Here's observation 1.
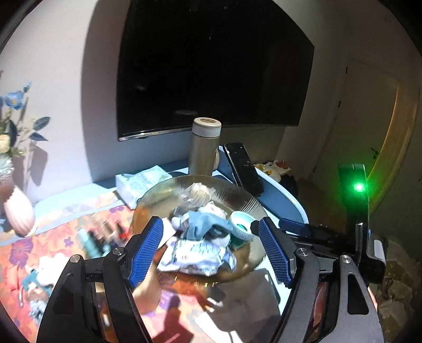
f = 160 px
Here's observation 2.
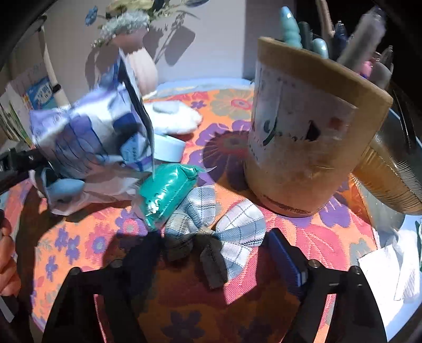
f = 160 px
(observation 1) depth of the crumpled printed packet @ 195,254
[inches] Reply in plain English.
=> The crumpled printed packet @ 195,254 sits about 9.3 in away.
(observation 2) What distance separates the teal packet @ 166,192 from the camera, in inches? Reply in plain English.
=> About 4.3 in.
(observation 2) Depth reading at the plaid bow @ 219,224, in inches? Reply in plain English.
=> Somewhere near 4.3 in.
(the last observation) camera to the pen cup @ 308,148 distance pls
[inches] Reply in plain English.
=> Roughly 2.9 in from the viewpoint.
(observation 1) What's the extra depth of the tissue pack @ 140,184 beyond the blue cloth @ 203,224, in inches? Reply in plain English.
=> The gap is 3.5 in.
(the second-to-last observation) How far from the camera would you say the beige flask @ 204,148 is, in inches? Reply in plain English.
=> It's 15.4 in away.
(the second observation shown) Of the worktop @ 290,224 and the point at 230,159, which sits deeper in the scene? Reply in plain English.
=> The point at 230,159, I'd say.
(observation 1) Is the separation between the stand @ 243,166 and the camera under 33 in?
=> Yes.
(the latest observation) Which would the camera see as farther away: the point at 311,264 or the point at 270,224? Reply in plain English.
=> The point at 270,224 is more distant.
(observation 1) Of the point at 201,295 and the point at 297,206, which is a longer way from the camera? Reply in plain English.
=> The point at 297,206 sits farther back.
